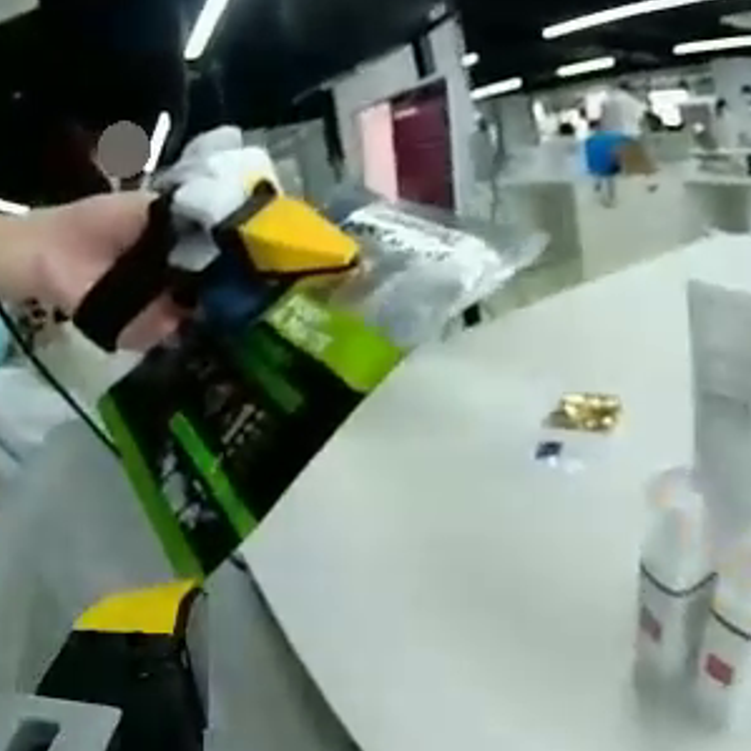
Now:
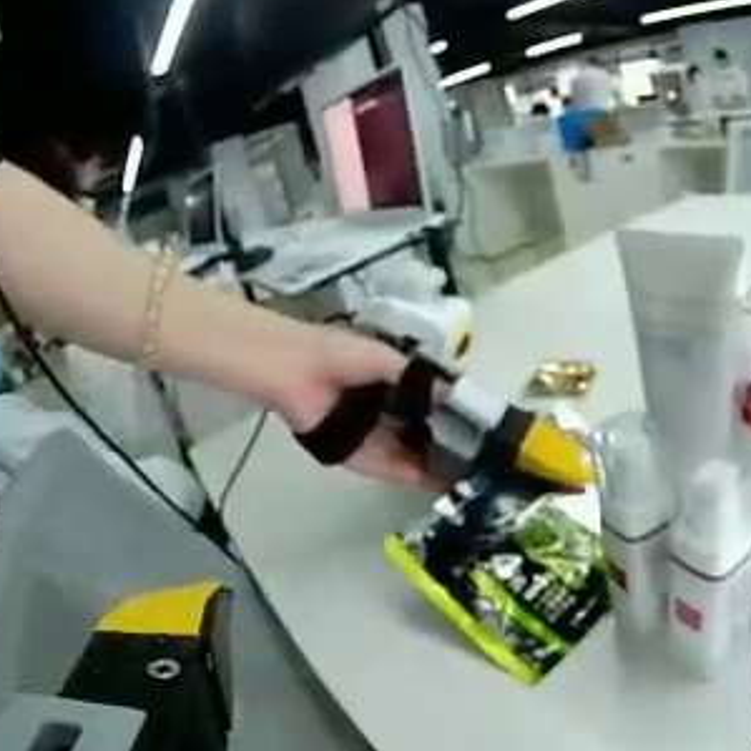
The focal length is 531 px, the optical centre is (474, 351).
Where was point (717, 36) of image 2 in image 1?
[747, 72]
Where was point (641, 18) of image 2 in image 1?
[675, 48]
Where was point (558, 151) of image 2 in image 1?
[584, 175]
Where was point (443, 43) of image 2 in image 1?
[475, 56]
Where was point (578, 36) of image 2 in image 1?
[611, 60]
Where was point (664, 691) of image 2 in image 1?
[682, 739]
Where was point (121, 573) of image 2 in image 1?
[127, 579]
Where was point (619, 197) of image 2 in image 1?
[642, 226]
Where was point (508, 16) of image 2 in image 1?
[544, 34]
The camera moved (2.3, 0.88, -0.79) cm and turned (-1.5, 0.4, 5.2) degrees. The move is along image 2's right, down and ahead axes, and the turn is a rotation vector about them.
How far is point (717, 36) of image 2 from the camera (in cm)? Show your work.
Same point in image 1: (747, 72)
Lens distortion: too large to triangulate
Depth ≈ 399.4 cm
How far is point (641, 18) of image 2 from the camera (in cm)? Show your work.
Same point in image 1: (675, 48)
Lens distortion: too large to triangulate
Depth ≈ 430.0 cm
